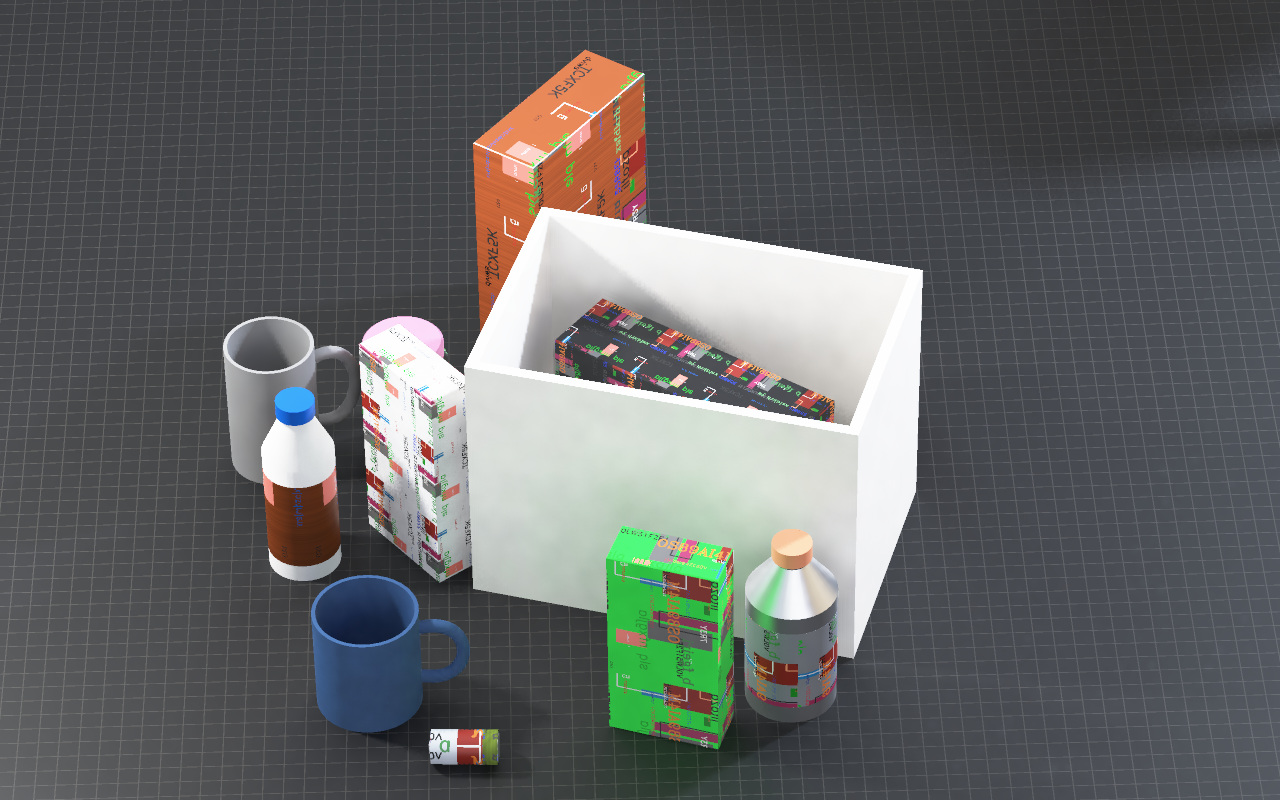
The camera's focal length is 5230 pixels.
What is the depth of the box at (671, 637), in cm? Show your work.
Actual size: about 9.1 cm
Edges: (608, 637), (732, 638)
Size in pixels = sqrt((732 - 608)^2 + (638 - 637)^2) = 124 px
Distance = focal length * actual size / size in pixels = 5230 * 9.1 / 124 = 383.8 cm
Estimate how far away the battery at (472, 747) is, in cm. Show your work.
Actual size: about 5.1 cm
Edges: (429, 747), (499, 747)
Size in pixels = 499 - 429 = 70 px
Distance = focal length * actual size / size in pixels = 5230 * 5.1 / 70 = 381.0 cm
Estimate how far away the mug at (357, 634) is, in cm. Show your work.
Actual size: about 11.1 cm
Edges: (320, 593), (420, 703)
Size in pixels = sqrt((420 - 320)^2 + (703 - 593)^2) = 149 px
Distance = focal length * actual size / size in pixels = 5230 * 11.1 / 149 = 389.6 cm
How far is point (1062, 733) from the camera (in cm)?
387.6
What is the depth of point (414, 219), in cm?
436.1
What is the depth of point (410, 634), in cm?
384.7
